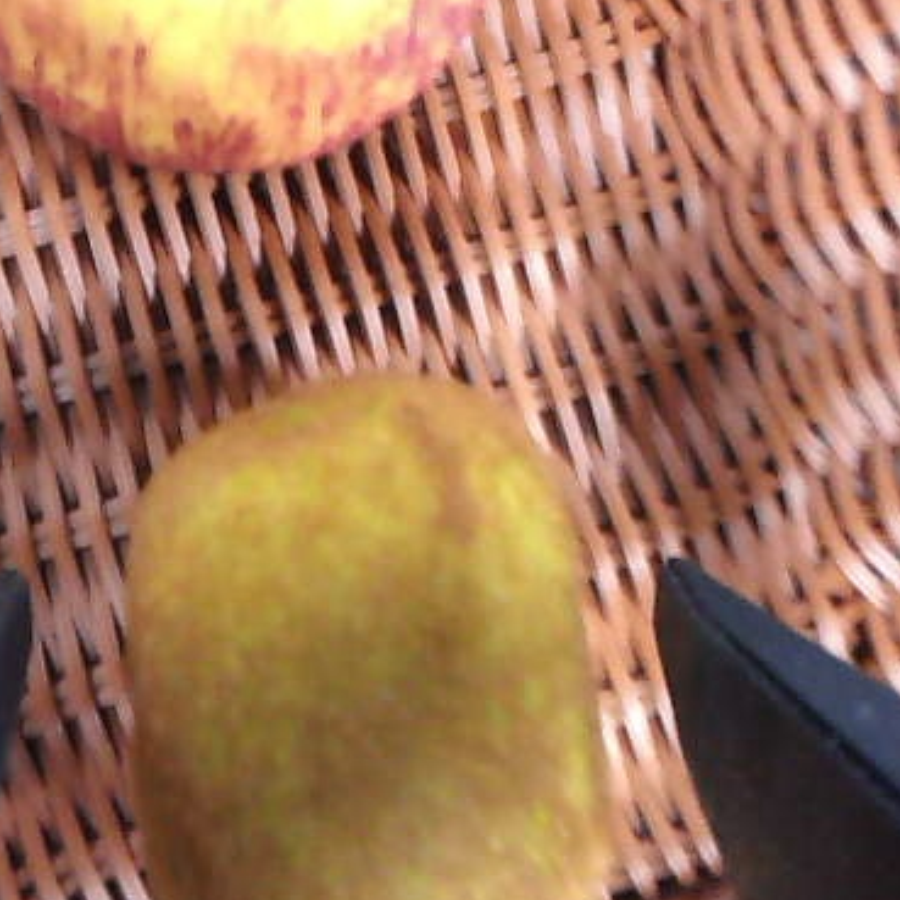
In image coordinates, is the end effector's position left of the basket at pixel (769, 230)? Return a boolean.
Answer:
True
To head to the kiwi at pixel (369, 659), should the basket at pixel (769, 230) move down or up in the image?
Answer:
down
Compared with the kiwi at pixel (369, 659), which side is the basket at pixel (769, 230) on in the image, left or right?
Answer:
right
